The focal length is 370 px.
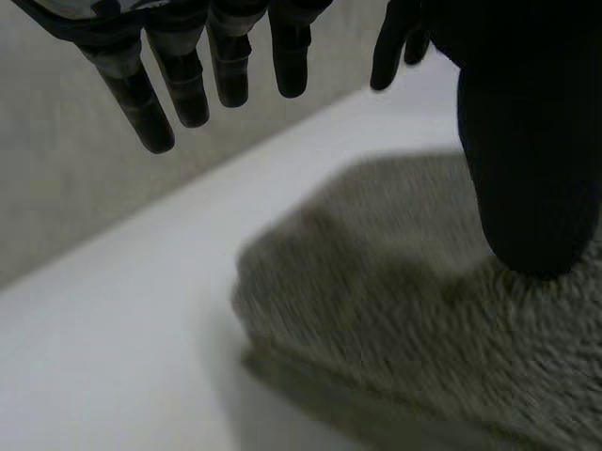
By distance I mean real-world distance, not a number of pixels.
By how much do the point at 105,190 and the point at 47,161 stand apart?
91 millimetres

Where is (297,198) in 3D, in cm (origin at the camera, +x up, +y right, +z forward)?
(3.3, -0.5, 40.8)

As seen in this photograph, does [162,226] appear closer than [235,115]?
Yes

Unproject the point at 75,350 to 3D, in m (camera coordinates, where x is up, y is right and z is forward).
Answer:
(-0.105, -0.194, 0.314)

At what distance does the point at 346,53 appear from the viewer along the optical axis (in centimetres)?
75.9

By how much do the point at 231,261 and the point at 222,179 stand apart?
29.8cm

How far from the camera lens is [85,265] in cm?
51.1

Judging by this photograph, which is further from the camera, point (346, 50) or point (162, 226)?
point (346, 50)

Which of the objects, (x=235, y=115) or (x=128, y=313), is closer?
(x=128, y=313)

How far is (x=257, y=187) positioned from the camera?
19.63 inches

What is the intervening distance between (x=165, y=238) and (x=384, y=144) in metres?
0.30

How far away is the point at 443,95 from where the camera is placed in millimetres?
520

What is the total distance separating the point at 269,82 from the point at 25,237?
0.49m

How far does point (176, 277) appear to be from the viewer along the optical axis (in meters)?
0.36

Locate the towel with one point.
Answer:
(395, 311)

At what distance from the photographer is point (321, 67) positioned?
740 millimetres

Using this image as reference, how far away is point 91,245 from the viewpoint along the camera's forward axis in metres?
0.60

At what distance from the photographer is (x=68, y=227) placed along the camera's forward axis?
0.60 m
